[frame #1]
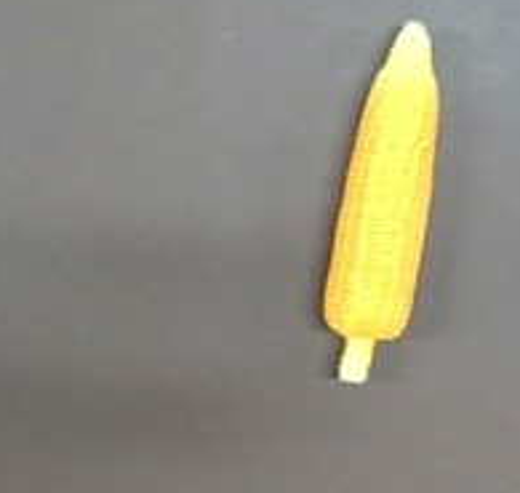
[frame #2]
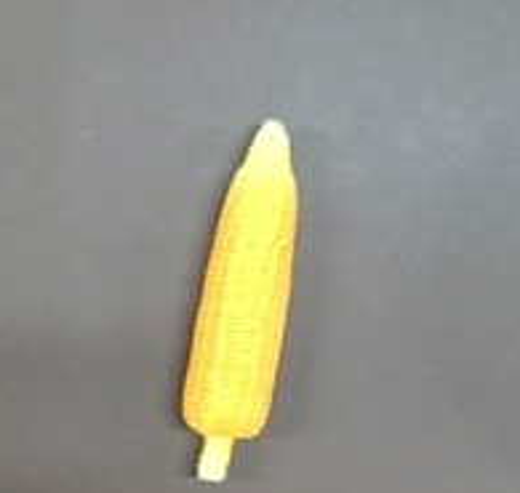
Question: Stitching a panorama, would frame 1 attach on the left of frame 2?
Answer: yes

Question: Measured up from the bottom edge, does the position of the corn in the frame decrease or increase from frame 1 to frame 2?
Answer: decrease

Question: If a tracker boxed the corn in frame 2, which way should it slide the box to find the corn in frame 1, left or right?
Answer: right

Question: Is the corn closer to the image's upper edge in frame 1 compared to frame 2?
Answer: yes

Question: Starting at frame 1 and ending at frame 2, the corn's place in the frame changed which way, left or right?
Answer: left

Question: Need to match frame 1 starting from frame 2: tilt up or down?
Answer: down

